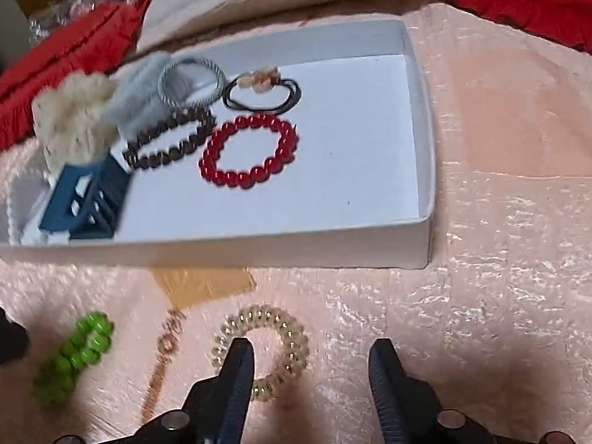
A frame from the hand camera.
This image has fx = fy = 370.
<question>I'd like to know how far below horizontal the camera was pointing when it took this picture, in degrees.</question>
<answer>49°</answer>
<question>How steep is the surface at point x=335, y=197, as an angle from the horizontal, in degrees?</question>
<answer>1°</answer>
